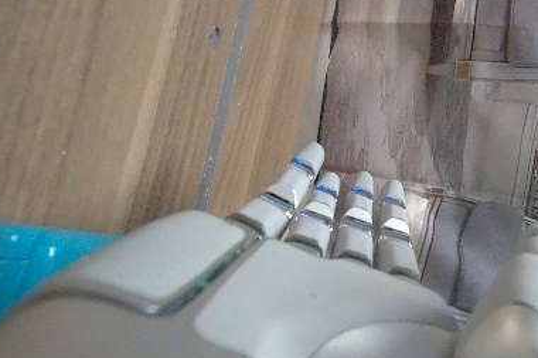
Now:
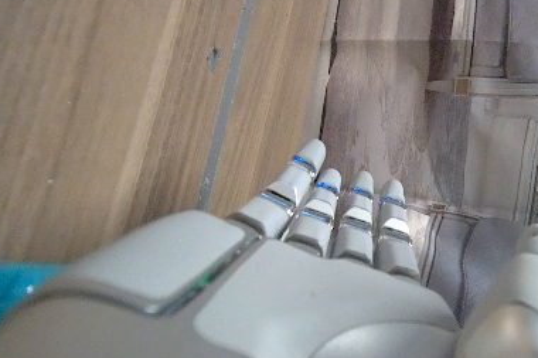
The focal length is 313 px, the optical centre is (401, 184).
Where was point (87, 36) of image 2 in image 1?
[95, 11]
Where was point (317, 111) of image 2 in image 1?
[318, 93]
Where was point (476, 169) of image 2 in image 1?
[475, 153]
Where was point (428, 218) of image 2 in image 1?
[427, 202]
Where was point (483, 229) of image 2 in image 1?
[480, 213]
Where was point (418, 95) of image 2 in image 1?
[418, 79]
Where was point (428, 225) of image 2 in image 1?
[426, 209]
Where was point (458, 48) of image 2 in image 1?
[459, 32]
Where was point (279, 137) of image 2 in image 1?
[280, 119]
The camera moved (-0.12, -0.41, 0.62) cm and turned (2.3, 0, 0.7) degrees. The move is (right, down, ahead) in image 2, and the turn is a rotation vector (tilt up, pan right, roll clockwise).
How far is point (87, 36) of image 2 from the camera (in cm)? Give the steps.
In image 1: (95, 11)
Lens distortion: small, but non-square pixels can throw off triangulation
Estimated depth ≈ 12.7 cm
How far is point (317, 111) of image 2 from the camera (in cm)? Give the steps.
In image 1: (318, 93)
Lens distortion: small, but non-square pixels can throw off triangulation
Estimated depth ≈ 51.0 cm
